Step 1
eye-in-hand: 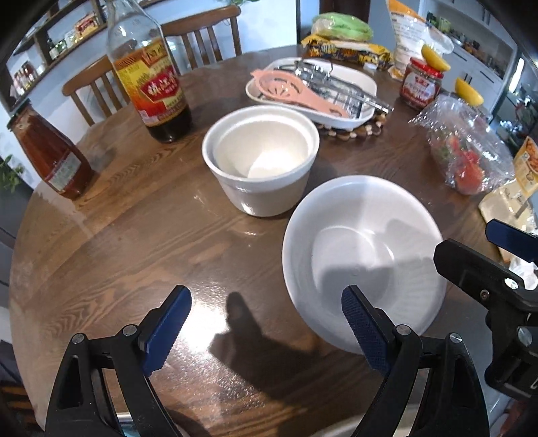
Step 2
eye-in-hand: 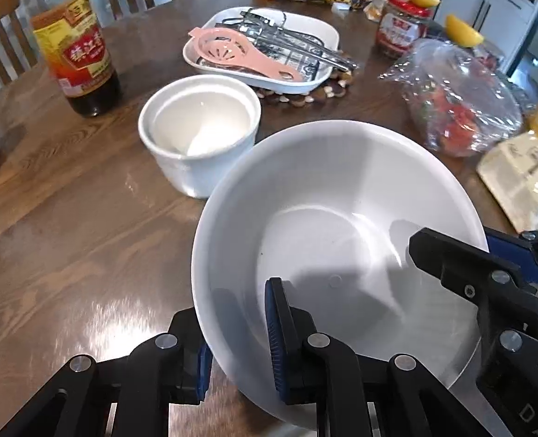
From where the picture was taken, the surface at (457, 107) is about 19.6 cm away.
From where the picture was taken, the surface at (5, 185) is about 21.2 cm away.
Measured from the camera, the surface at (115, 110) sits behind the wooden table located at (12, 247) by 7.6 cm.
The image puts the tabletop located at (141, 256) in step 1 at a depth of 17.3 cm.
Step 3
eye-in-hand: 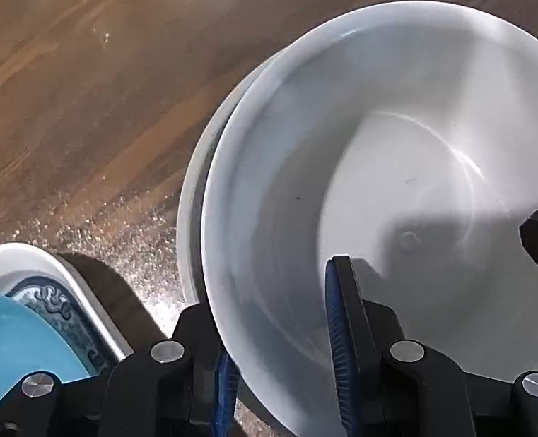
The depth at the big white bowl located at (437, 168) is 13.5 cm.
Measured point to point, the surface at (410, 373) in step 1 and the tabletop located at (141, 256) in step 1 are 21.3 cm apart.
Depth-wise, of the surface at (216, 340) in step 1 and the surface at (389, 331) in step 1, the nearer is the surface at (389, 331) in step 1.
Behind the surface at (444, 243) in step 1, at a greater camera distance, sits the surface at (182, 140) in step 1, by 16.3 cm.
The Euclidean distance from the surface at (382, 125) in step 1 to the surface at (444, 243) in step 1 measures 23.0 cm.
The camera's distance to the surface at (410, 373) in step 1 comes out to 4.3 cm.
